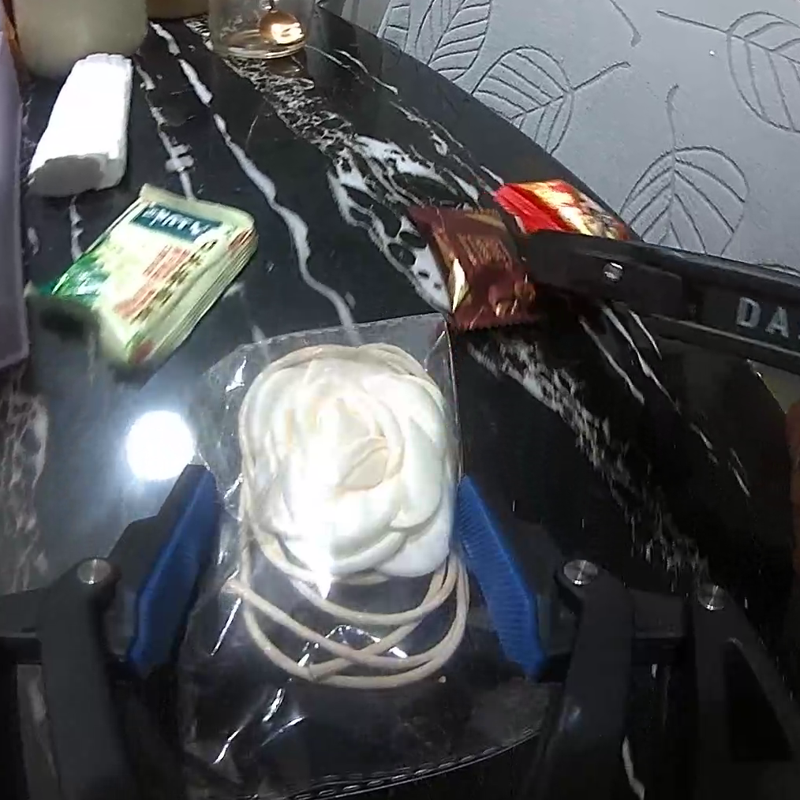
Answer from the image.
- the white fabric rose est. width: 5.3 centimeters
- the white fabric rose at (344, 435)–the green packet at (169, 256) distance: 9.1 centimeters
